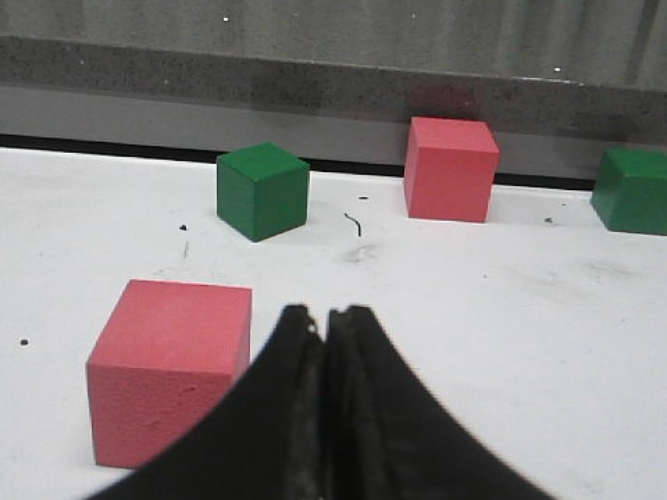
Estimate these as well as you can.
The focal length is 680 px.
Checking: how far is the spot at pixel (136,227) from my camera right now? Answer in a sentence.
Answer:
From where the picture was taken, the spot at pixel (136,227) is about 0.485 metres away.
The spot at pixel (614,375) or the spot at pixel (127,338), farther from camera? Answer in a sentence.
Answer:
Of the spot at pixel (614,375) and the spot at pixel (127,338), the camera is farther from the spot at pixel (614,375).
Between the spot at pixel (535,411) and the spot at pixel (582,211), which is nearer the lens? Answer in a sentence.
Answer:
Comparing the spot at pixel (582,211) with the spot at pixel (535,411), the nearer to the camera is the spot at pixel (535,411).
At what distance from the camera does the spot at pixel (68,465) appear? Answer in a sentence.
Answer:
The scene depth at the spot at pixel (68,465) is 0.311 metres.
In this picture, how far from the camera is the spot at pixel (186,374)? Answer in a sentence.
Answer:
The spot at pixel (186,374) has a depth from the camera of 0.279 metres.
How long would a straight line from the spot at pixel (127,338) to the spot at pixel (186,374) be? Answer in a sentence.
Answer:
The real-world distance between the spot at pixel (127,338) and the spot at pixel (186,374) is approximately 0.033 metres.
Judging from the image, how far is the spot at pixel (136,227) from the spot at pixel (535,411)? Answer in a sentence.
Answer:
A string stretched from the spot at pixel (136,227) to the spot at pixel (535,411) would measure 0.291 metres.
